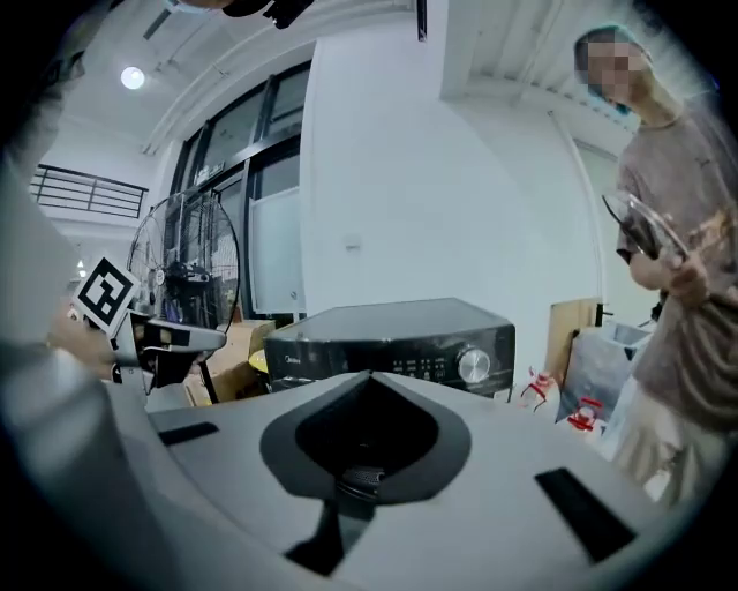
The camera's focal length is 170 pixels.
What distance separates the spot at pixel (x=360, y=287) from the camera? 1.120 m.
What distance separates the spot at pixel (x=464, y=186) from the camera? 0.955 m.
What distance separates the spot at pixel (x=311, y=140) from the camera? 1.118 m.
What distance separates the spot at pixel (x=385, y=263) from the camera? 1.080 m.
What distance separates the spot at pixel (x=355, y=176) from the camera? 1.078 m.
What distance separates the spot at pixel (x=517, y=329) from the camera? 0.951 m.
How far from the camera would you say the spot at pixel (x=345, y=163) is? 1.085 m.
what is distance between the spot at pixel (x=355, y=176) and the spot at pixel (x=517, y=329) 1.506 m.
